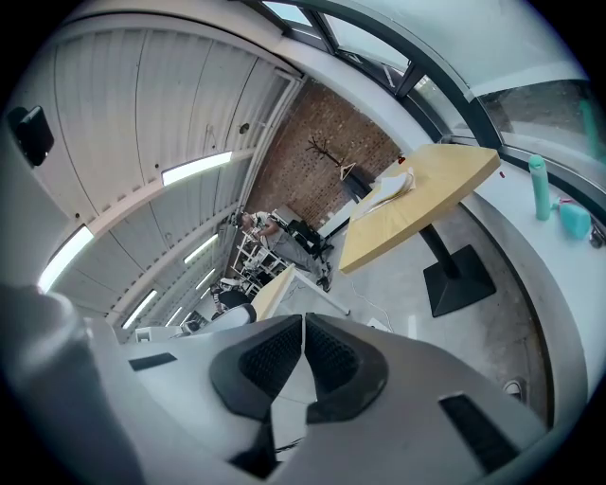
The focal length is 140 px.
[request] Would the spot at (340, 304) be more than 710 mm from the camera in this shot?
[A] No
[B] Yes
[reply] B
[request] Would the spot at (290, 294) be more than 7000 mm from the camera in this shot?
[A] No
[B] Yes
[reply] A
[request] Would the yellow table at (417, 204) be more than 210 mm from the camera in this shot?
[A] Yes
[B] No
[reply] A
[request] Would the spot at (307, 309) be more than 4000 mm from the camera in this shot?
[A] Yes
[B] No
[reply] B
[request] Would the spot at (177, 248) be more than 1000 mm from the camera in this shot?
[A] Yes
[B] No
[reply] A
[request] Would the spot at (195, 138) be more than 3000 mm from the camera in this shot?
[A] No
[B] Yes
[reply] A
